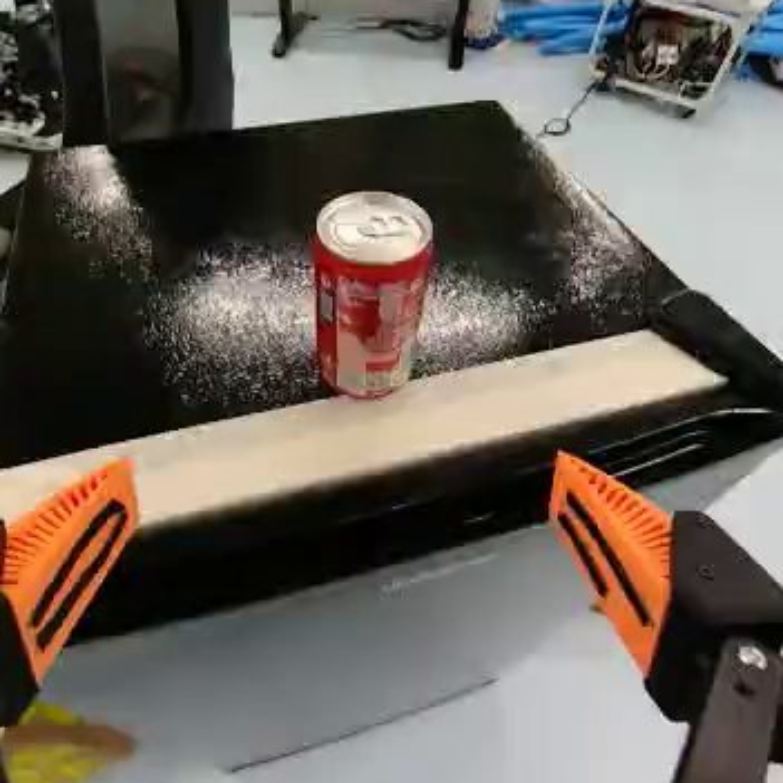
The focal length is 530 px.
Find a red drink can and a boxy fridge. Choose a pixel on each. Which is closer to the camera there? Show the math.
Red drink can: at (369, 322), depth ~ 26.4 cm
Boxy fridge: at (210, 221), depth ~ 42.9 cm
Compare the depths: 26.4 < 42.9
Closer to the camera: red drink can
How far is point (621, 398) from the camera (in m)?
0.32
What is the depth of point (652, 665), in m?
0.12
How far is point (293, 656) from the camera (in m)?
0.37
